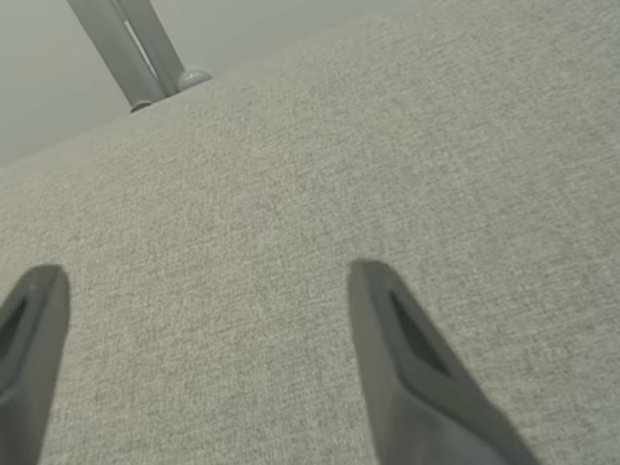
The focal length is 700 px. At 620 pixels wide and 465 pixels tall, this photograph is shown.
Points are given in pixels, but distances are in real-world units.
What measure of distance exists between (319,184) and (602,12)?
14.1cm

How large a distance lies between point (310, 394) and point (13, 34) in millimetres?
570

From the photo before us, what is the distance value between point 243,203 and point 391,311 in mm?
200

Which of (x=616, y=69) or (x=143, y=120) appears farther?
(x=143, y=120)

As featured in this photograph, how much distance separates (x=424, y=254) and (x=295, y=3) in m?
0.489

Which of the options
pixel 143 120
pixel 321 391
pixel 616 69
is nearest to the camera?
pixel 321 391

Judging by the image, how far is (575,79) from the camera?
286mm

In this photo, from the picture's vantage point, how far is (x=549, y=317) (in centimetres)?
21.2

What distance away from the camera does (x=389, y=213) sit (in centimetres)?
26.2

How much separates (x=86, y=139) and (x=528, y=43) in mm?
251

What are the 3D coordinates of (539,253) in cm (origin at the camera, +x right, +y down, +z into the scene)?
(6.8, 0.6, 22.9)

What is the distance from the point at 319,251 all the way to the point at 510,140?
80 mm

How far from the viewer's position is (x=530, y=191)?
24.9cm

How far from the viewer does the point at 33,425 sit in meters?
0.083

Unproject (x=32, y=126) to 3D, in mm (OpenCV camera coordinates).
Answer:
(-293, -113, 706)

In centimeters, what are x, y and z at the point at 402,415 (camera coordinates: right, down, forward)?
(1.1, 2.2, 8.7)

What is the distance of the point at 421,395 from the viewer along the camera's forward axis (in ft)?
0.280

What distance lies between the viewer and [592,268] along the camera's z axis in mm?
220

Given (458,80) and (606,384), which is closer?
(606,384)

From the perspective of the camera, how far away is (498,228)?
0.790 feet

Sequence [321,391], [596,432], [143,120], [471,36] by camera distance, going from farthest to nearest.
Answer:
[143,120] → [471,36] → [321,391] → [596,432]

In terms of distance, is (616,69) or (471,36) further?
(471,36)

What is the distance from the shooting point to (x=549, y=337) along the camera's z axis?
0.207 metres
